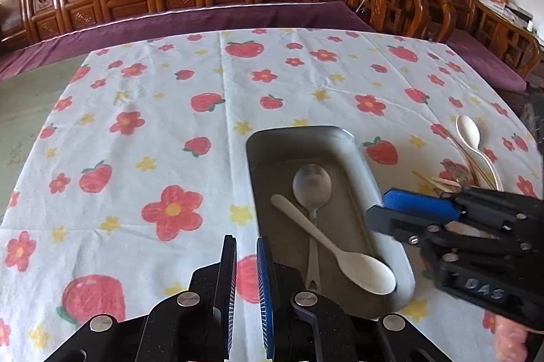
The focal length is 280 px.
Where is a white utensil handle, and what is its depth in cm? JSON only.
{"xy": [279, 202], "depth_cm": 29.5}
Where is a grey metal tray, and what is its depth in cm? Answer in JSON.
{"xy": [276, 152], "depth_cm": 32.6}
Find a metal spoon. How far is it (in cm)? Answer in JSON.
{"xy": [312, 183], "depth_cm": 29.7}
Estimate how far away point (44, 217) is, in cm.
29.3
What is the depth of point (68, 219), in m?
0.29
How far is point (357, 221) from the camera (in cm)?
28.8
